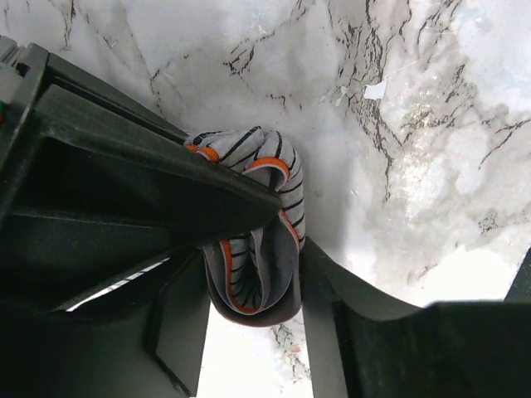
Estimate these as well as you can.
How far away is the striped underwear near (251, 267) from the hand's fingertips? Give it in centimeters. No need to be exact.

2 centimeters

